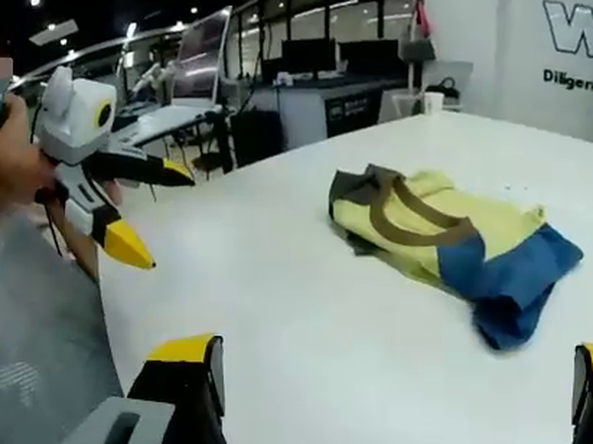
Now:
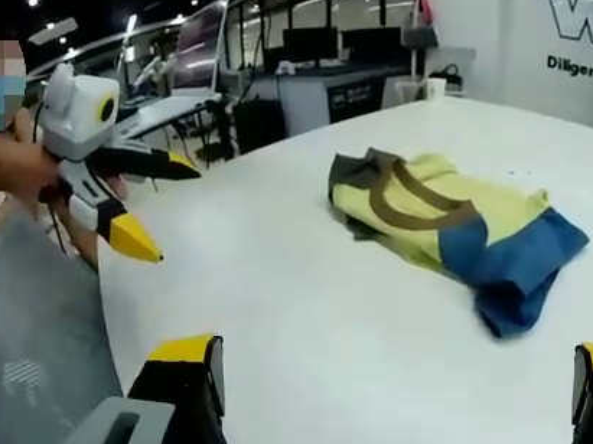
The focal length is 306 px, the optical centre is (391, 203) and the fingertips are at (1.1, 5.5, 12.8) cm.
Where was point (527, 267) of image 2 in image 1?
[523, 282]
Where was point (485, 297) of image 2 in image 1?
[483, 311]
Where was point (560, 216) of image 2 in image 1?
[555, 232]
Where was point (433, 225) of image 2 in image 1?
[432, 241]
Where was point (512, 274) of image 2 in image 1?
[509, 289]
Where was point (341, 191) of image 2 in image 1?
[341, 206]
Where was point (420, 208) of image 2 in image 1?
[419, 224]
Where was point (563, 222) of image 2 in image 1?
[558, 238]
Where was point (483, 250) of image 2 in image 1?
[480, 265]
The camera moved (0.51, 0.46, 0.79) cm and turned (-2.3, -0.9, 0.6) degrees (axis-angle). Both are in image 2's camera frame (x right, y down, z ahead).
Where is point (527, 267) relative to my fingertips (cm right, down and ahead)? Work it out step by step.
Match in image 1: (523, 282)
Lens distortion: too large to triangulate
Depth: about 24.3 cm
Right of the camera: about 11.8 cm
Down from the camera: about 5.5 cm
From the fingertips = (right, down, depth) - fingertips = (11.8, 5.5, 24.3) - (1.1, 5.5, 12.8) = (10.7, 0.0, 11.5) cm
Between the fingers? no
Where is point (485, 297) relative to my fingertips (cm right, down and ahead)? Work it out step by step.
Match in image 1: (483, 311)
Lens distortion: small
With the camera's turn undone = (483, 311) rotated by (2.3, 0.9, -0.6) degrees = (488, 297)
Disparity in x = 488 - 485 = 3 px, too small to triangulate
Depth: about 24.9 cm
Right of the camera: about 8.2 cm
Down from the camera: about 8.2 cm
From the fingertips = (right, down, depth) - fingertips = (8.2, 8.2, 24.9) - (1.1, 5.5, 12.8) = (7.1, 2.7, 12.1) cm
Between the fingers? no
